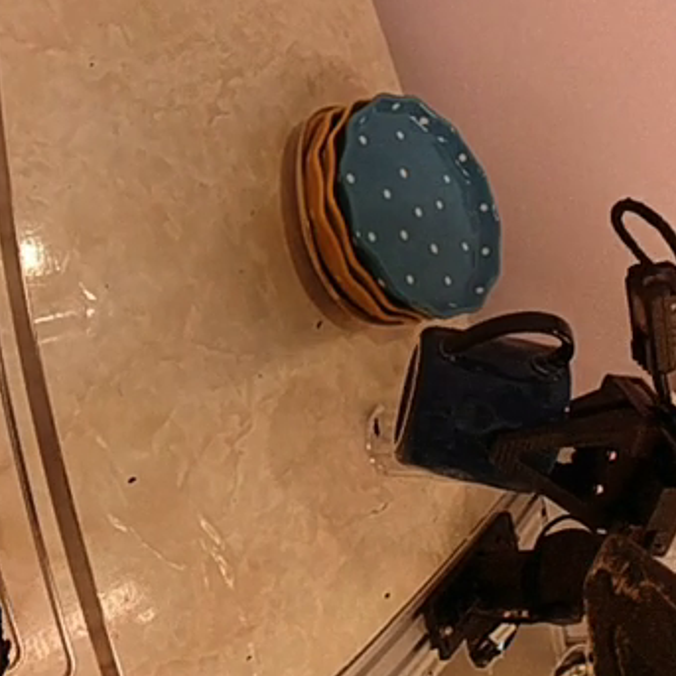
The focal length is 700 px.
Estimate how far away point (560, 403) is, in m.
0.344
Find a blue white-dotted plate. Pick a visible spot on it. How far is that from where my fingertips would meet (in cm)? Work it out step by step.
Where the fingertips would meet: at (288, 590), depth ≈ 9.4 cm
Blue white-dotted plate: at (416, 196), depth ≈ 58.4 cm
Forward = object depth − fingertip depth = 58.4 − 9.4 = 49.0 cm
Right of the fingertips ≈ 11.5 cm
Down from the fingertips ≈ -9.3 cm
Straight-line distance = √(forward² + right² + down²) = √(49.0² + 11.5² + (-9.3)²) = 51.2 cm
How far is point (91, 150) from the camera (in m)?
0.420
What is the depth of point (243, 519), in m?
0.438
